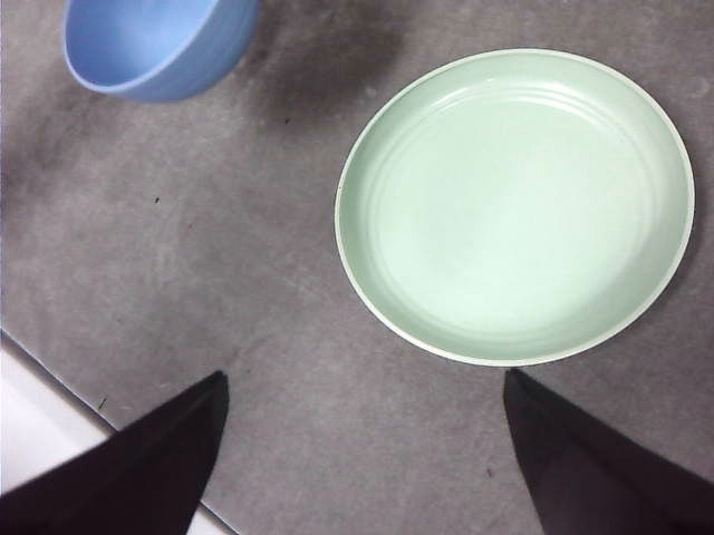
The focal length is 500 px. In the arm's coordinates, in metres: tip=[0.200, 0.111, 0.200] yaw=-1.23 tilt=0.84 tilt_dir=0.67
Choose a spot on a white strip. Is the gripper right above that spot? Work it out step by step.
White strip: pixel (45, 440)
Spot straight below the gripper: (474, 442)
Offset right in the picture ~ -0.300 m
Offset up in the picture ~ 0.003 m
Picture right, in the arm's axes = (cos(yaw), sin(yaw)) = (cos(-1.23), sin(-1.23)) = (0.334, -0.942)
Picture up, in the arm's axes = (-sin(yaw), cos(yaw)) = (0.942, 0.334)
Move = offset right * picture right + offset up * picture up = -0.300 * (0.334, -0.942) + 0.003 * (0.942, 0.334) = (-0.097, 0.284) m
Target = tip + move = (0.200, 0.111) + (-0.097, 0.284) = (0.103, 0.395) m
Length of the move = sqrt((-0.097)**2 + 0.284**2) = 0.300 m
Lined up (within 0.02 m)? 0.300 >= 0.02, so no
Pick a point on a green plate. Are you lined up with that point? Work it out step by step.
Green plate: pixel (515, 203)
Spot straight below the gripper: (474, 442)
Offset right in the picture ~ 0.037 m
Offset up in the picture ~ 0.141 m
Picture right, in the arm's axes = (cos(yaw), sin(yaw)) = (cos(-1.23), sin(-1.23)) = (0.334, -0.942)
Picture up, in the arm's axes = (-sin(yaw), cos(yaw)) = (0.942, 0.334)
Move = offset right * picture right + offset up * picture up = 0.037 * (0.334, -0.942) + 0.141 * (0.942, 0.334) = (0.145, 0.012) m
Target = tip + move = (0.200, 0.111) + (0.145, 0.012) = (0.345, 0.123) m
Length of the move = sqrt(0.145**2 + 0.012**2) = 0.145 m
Lined up (within 0.02 m)? 0.145 >= 0.02, so no
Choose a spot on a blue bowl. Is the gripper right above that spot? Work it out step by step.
Blue bowl: pixel (157, 46)
Spot straight below the gripper: (474, 442)
Offset right in the picture ~ -0.182 m
Offset up in the picture ~ 0.251 m
Picture right, in the arm's axes = (cos(yaw), sin(yaw)) = (cos(-1.23), sin(-1.23)) = (0.334, -0.942)
Picture up, in the arm's axes = (-sin(yaw), cos(yaw)) = (0.942, 0.334)
Move = offset right * picture right + offset up * picture up = -0.182 * (0.334, -0.942) + 0.251 * (0.942, 0.334) = (0.176, 0.255) m
Target = tip + move = (0.200, 0.111) + (0.176, 0.255) = (0.376, 0.366) m
Length of the move = sqrt(0.176**2 + 0.255**2) = 0.310 m
Lined up (within 0.02 m)? 0.310 >= 0.02, so no
